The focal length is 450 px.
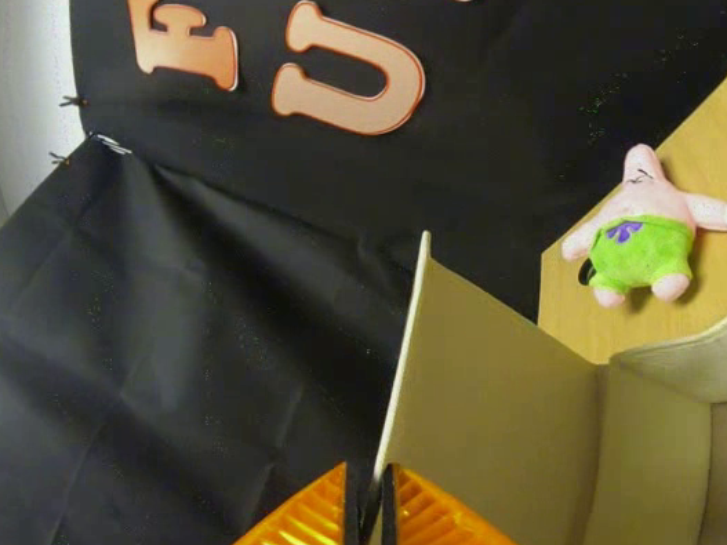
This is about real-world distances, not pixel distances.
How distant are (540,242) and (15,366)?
1.217 meters

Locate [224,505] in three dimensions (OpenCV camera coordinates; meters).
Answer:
(-0.262, 0.498, 0.712)

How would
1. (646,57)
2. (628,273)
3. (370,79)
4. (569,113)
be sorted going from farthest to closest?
(370,79)
(569,113)
(646,57)
(628,273)

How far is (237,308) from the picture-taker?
965 mm

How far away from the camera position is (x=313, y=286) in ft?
3.404

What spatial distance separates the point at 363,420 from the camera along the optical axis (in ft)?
2.878

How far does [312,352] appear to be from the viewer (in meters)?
0.941

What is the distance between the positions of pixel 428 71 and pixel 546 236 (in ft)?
1.550

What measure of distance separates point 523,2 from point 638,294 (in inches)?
20.88

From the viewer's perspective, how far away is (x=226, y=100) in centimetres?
92.0

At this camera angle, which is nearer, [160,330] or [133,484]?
[133,484]

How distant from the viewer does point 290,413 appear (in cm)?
85.4

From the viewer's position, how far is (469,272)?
3.617 ft

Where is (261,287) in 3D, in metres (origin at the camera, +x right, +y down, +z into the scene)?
(-0.232, 0.039, 1.012)

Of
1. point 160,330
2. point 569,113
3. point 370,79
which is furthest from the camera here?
point 160,330

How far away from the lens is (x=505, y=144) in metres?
0.788

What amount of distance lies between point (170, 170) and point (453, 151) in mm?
802

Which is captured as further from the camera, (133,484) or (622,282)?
(133,484)

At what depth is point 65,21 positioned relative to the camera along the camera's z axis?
2.966 ft

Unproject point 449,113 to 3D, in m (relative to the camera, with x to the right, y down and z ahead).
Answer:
(0.157, -0.336, 0.778)

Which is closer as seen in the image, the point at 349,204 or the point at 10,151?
the point at 349,204

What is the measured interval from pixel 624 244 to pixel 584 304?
9.72 inches

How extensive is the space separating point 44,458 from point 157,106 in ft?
3.215
